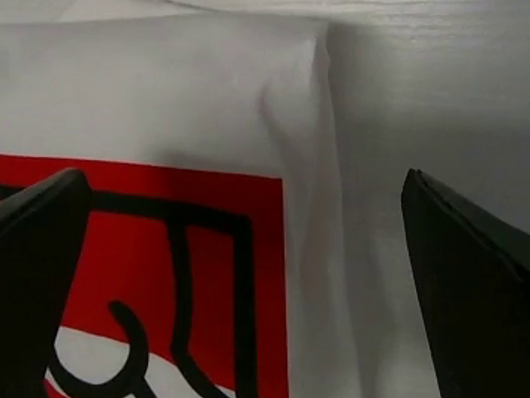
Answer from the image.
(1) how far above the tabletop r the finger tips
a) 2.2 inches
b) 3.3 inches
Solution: a) 2.2 inches
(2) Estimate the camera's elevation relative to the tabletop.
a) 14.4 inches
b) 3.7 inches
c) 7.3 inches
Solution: c) 7.3 inches
